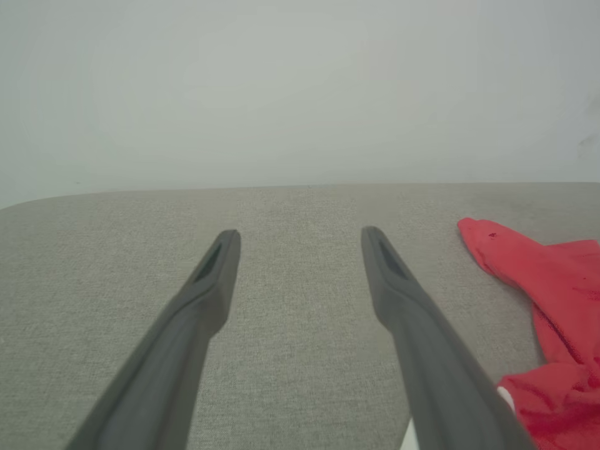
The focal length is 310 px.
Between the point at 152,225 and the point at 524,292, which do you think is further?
the point at 152,225

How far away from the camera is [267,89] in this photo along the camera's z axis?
1.801 feet

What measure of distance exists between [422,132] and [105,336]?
0.62 meters

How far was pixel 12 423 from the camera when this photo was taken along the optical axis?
194 millimetres

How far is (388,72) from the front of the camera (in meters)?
0.55

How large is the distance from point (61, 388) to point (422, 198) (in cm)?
43.1

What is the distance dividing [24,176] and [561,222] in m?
0.93

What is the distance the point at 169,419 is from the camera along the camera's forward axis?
0.06 metres

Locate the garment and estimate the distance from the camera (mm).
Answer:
[591,324], 225 mm

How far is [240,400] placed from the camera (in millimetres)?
206

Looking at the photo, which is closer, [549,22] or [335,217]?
[335,217]

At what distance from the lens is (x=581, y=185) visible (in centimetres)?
49.8

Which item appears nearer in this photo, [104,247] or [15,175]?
[104,247]

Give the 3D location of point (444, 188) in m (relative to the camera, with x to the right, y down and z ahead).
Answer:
(0.226, -0.057, 0.466)

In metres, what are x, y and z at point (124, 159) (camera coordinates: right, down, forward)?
(-0.343, -0.128, 0.606)

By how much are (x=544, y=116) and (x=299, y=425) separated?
76.8 cm

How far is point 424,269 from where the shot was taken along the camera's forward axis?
30.1cm

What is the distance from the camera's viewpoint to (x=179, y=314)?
0.234 feet
